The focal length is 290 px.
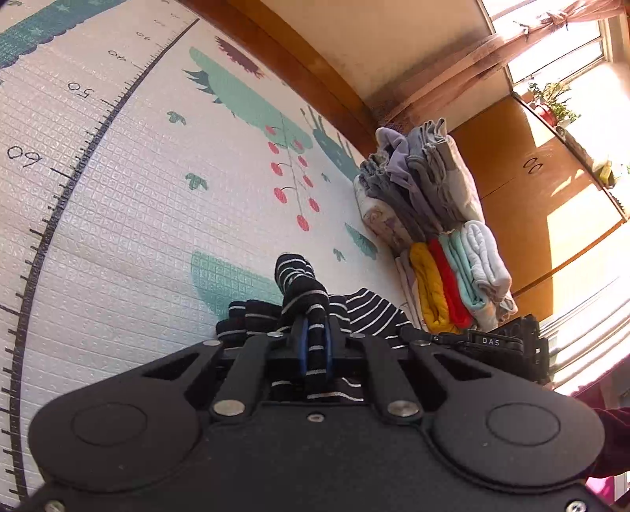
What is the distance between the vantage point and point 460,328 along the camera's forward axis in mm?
497

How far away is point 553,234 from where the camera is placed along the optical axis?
1.06m

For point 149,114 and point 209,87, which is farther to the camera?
point 209,87

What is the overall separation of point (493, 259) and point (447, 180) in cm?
17.1

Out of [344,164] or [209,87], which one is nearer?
[209,87]

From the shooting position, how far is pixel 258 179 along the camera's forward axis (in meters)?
0.34

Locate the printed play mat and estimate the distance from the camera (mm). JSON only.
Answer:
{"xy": [118, 204], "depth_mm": 172}

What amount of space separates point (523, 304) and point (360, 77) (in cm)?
137.0

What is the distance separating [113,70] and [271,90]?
1.353 ft

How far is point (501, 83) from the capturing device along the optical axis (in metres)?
1.34

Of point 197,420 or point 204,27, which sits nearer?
point 197,420

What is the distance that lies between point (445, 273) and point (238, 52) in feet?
2.18

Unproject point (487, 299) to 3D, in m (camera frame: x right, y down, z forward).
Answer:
(0.298, 0.079, 0.448)

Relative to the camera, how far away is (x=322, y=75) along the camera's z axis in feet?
4.20

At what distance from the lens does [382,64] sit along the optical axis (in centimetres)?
127.1

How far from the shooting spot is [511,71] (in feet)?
4.39

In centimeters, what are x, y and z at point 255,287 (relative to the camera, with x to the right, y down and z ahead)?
(-5.3, 2.9, 24.9)

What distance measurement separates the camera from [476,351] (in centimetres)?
25.4
